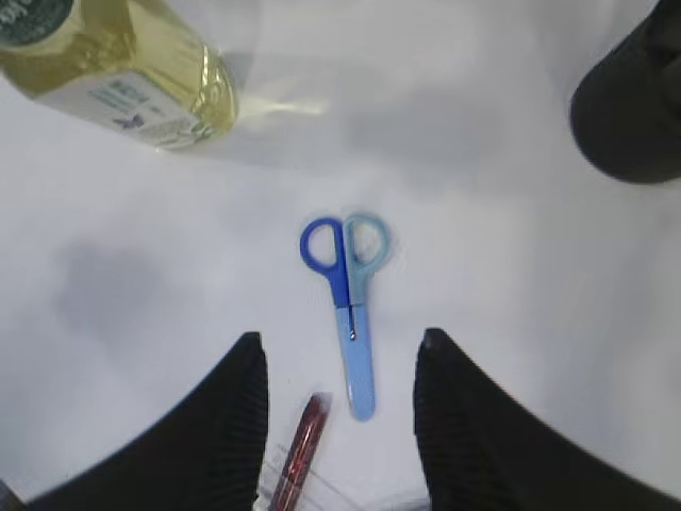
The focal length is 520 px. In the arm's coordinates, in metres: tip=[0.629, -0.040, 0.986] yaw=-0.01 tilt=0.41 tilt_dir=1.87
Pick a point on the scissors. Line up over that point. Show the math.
Scissors: pixel (350, 309)
Going straight down, the gripper lands at: (372, 265)
Error right in the picture ≈ -0.013 m
Error up in the picture ≈ -0.025 m
Picture right, in the arm's axes = (cos(yaw), sin(yaw)) = (cos(-0.01), sin(-0.01)) = (1.000, -0.010)
Picture up, in the arm's axes = (-sin(yaw), cos(yaw)) = (0.010, 1.000)
Move = error right * picture right + error up * picture up = -0.013 * (1.000, -0.010) + (-0.025) * (0.010, 1.000) = (-0.013, -0.025) m
Target = tip + move = (0.629, -0.040) + (-0.013, -0.025) = (0.616, -0.065) m
Length of the move = sqrt((-0.013)^2 + (-0.025)^2) = 0.028 m
Lined up already (within 0.02 m)? 0.028 >= 0.02, so no
